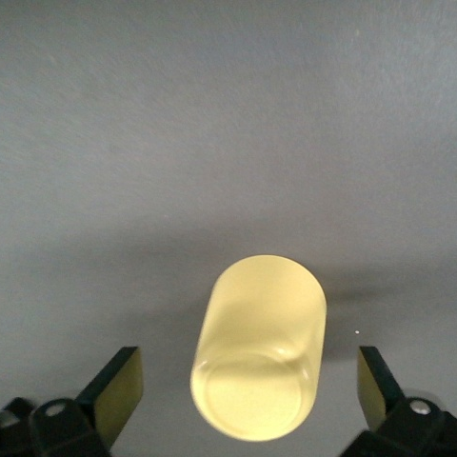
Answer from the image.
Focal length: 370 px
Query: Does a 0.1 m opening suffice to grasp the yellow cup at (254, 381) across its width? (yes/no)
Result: yes
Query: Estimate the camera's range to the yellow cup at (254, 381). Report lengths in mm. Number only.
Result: 162
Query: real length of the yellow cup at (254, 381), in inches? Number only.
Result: 4.1
